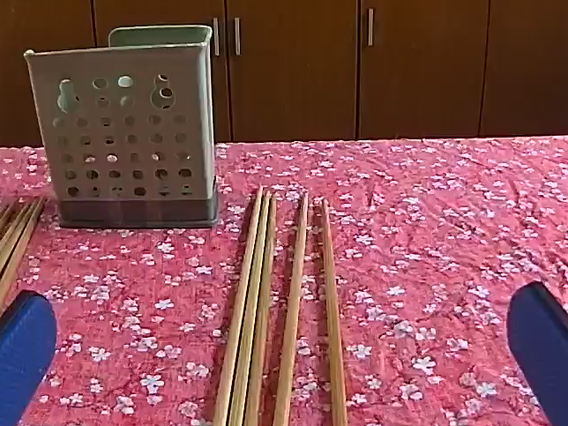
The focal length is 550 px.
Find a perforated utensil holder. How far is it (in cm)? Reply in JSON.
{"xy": [124, 114], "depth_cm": 37.4}
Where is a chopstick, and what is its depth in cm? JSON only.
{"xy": [330, 280], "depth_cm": 34.2}
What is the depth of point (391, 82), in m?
1.616
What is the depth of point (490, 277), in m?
0.341
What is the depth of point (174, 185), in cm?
40.0
